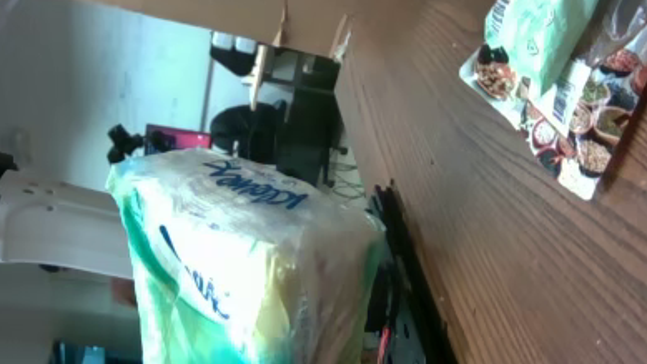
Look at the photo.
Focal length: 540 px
<question>From this vantage point, how far off is the point at [391, 178]?</question>
<answer>About 65.5 centimeters.</answer>
<question>Which of the point at [35, 285] and the point at [409, 98] is at the greater distance from the camera?</question>
<answer>The point at [35, 285].</answer>
<question>How far is the point at [361, 73] from where the picture was taken?</question>
<answer>About 88.7 centimeters.</answer>
<question>So how far away from us is the point at [431, 158] in this picture?</question>
<answer>About 54.6 centimeters.</answer>
<question>In this picture, how far from the camera is the point at [122, 112]?</question>
<answer>About 346.4 centimeters.</answer>
